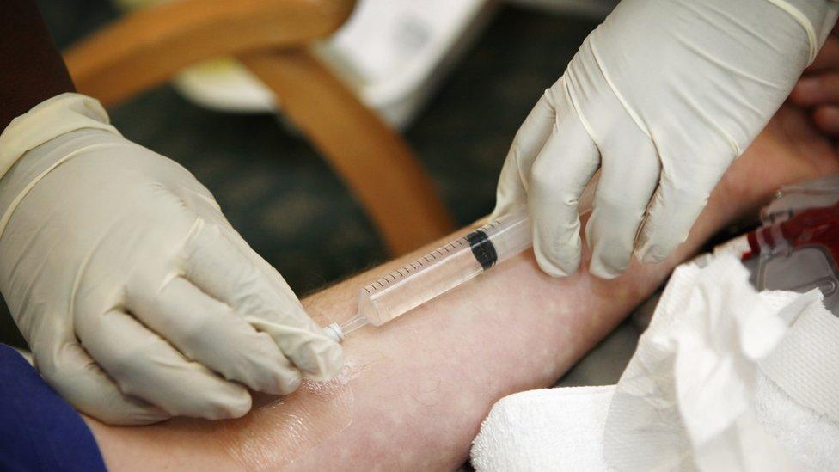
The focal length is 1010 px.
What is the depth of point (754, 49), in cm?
39.0
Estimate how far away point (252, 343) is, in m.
0.35
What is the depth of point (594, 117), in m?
0.39
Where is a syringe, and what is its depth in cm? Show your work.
Location: (444, 270)
Opposite edges: (326, 332), (597, 180)
Size in pixels = √((597 - 326)² + (332 - 180)²) = 311 px
True size ≈ 12.5 cm
Depth = focal length · true size / size in pixels = 1010 · 12.5 / 311 = 40.6 cm
